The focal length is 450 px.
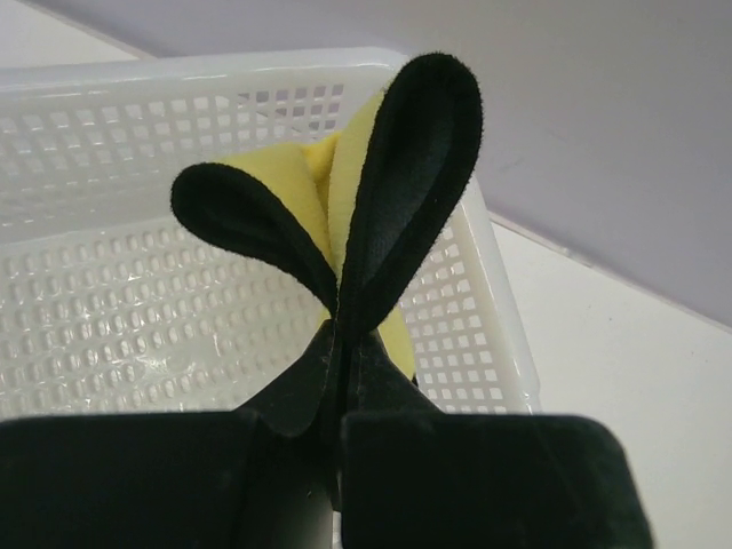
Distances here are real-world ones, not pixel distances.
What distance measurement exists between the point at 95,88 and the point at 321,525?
0.208 meters

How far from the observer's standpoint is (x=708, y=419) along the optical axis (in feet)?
1.331

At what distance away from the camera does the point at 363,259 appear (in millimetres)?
106

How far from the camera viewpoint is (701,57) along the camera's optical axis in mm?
186

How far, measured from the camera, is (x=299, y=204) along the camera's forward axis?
0.111m

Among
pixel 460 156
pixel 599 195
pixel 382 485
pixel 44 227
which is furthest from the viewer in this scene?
pixel 599 195

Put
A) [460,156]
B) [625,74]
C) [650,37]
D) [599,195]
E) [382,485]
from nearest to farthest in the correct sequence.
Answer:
[382,485], [460,156], [650,37], [625,74], [599,195]

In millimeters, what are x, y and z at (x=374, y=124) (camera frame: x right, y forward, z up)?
(1, 101, 36)

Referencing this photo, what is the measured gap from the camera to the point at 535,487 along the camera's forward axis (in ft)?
0.098

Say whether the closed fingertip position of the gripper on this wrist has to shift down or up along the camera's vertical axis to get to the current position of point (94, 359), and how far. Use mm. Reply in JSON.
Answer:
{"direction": "down", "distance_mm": 31}

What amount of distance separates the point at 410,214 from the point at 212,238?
0.049 metres

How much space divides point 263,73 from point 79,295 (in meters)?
0.172

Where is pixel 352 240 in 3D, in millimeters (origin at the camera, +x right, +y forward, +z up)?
(-4, 107, 10)

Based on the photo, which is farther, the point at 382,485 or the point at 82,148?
the point at 82,148

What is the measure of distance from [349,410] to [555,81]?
0.698 ft

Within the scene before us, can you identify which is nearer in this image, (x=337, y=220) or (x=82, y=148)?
(x=337, y=220)

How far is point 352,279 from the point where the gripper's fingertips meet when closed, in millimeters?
45

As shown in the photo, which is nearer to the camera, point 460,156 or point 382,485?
point 382,485

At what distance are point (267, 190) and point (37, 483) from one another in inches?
3.23

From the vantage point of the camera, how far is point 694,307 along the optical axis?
41.5 centimetres

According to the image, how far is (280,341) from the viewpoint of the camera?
29.9cm

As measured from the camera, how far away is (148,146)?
0.784 feet

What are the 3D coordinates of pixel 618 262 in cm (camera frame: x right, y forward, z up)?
(21.4, 38.2, 1.6)

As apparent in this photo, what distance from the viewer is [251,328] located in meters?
0.295

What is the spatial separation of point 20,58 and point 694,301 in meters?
0.559

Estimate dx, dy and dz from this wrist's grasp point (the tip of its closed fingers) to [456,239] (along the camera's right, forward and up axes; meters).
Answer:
(0.055, 0.101, 0.039)

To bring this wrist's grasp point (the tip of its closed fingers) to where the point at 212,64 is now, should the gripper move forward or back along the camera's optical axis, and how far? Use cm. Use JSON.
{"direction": "forward", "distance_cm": 6.1}
